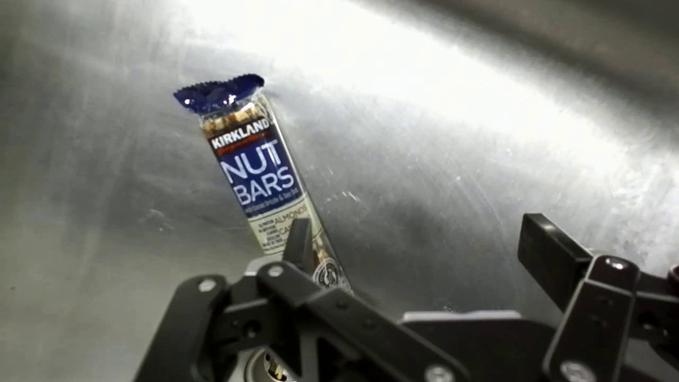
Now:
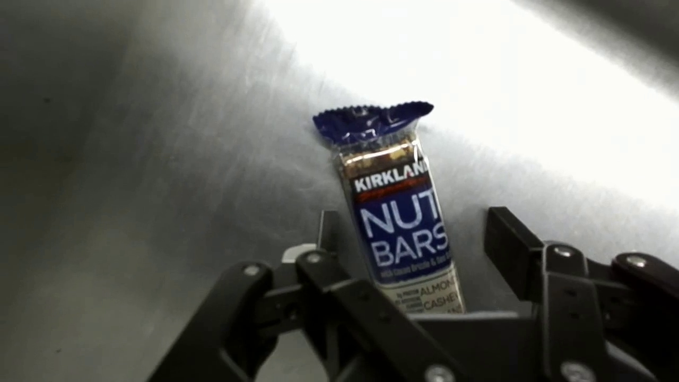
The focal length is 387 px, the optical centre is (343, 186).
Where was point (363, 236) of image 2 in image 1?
[228, 183]
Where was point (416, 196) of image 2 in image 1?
[259, 148]
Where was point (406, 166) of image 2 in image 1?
[248, 126]
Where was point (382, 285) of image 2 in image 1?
[248, 219]
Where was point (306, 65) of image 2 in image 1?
[170, 52]
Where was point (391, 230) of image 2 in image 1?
[245, 176]
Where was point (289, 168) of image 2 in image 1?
[171, 136]
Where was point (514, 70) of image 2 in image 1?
[340, 40]
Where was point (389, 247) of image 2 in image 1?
[245, 189]
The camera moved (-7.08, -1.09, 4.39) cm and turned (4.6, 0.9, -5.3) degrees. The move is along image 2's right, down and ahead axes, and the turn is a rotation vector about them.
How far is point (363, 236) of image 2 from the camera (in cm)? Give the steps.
Match in image 1: (228, 183)
Lens distortion: small
Corrected for the turn = (228, 183) rotated by (-4.6, -0.9, 5.3) degrees = (221, 203)
Parallax in x = 221 - 363 = -142 px
Pixels from centre = 221 - 343 = -122 px
Depth = (focal length · move right - pixels from centre · move ahead) / parallax = (387 · (-7.08) - (-122) · 4.39) / (-142) = (-2739.96 - (-535.58)) / (-142) = -2204.38 / (-142) = 15.5 cm
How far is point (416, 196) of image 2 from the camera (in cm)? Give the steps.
Match in image 1: (259, 148)
Lens distortion: small
Corrected for the turn = (259, 148) rotated by (-4.6, -0.9, 5.3) degrees = (256, 171)
Parallax in x = 256 - 416 = -160 px
Pixels from centre = 256 - 343 = -87 px
Depth = (focal length · move right - pixels from centre · move ahead) / parallax = (387 · (-7.08) - (-87) · 4.39) / (-160) = (-2739.96 - (-381.93)) / (-160) = -2358.03 / (-160) = 14.7 cm
